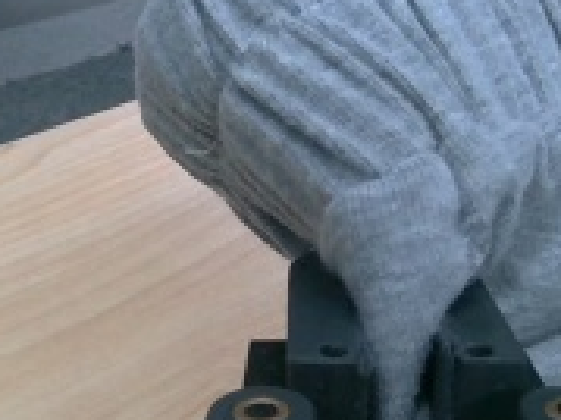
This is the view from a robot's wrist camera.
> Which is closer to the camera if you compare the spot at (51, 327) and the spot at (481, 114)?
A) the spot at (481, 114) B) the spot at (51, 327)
A
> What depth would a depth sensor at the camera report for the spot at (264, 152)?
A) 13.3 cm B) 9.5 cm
B
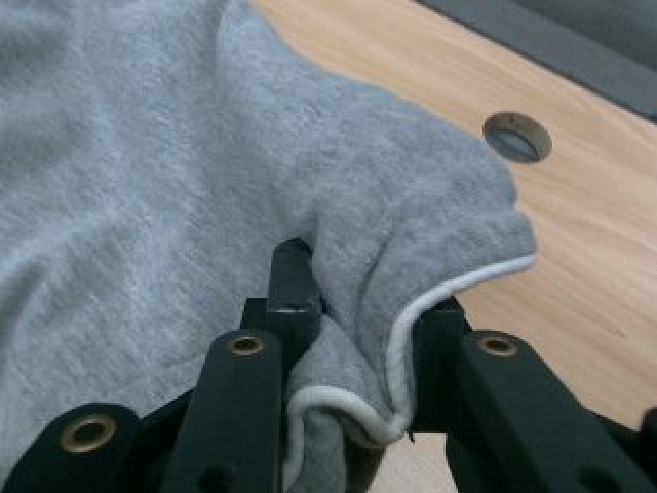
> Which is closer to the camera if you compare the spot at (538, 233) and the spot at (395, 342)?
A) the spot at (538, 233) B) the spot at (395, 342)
B
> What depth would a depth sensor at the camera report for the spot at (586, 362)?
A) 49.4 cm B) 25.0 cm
B
